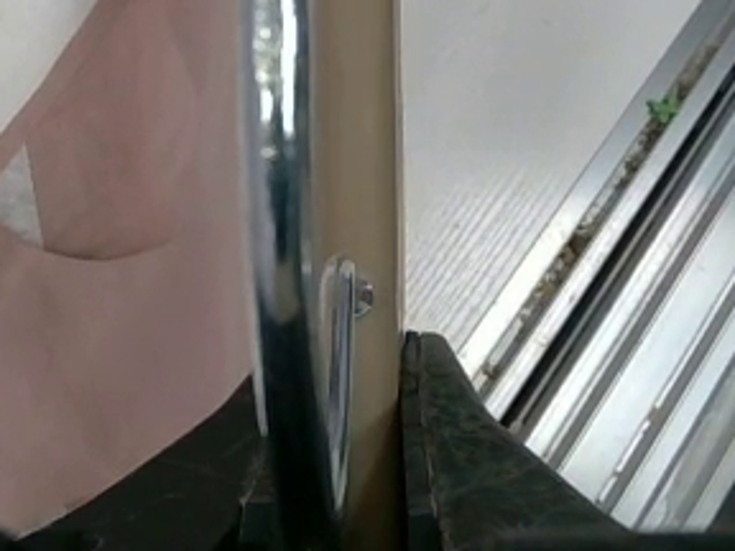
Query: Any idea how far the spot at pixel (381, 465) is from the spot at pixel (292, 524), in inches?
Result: Around 0.6 inches
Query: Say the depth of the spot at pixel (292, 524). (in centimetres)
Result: Around 9.5 centimetres
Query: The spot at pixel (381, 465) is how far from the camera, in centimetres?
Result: Around 10.7 centimetres
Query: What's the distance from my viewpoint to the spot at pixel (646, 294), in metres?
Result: Around 0.421 metres
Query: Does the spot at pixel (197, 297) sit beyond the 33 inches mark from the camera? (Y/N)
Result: N
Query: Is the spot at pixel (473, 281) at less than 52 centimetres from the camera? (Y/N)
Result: Y
